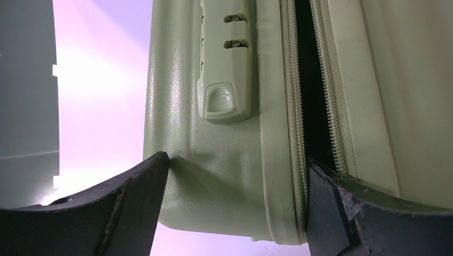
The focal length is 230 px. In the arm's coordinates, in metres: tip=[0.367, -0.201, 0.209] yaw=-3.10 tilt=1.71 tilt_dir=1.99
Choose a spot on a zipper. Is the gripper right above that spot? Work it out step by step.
Zipper: pixel (296, 148)
Going straight down, the gripper lands at: (409, 146)
Error right in the picture ≈ -0.020 m
Error up in the picture ≈ 0.001 m
Picture right, in the arm's axes = (cos(yaw), sin(yaw)) = (cos(-3.10), sin(-3.10)) = (-0.999, -0.042)
Picture up, in the arm's axes = (-sin(yaw), cos(yaw)) = (0.042, -0.999)
Move = error right · picture right + error up · picture up = -0.020 · (-0.999, -0.042) + 0.001 · (0.042, -0.999) = (0.020, 0.000) m
Target = tip + move = (0.367, -0.201) + (0.020, 0.000) = (0.387, -0.201) m
Distance to move = √(0.020² + 0.000²) = 0.02000 m
Lined up (within 0.02 m)? 0.02000 ≥ 0.02, so no
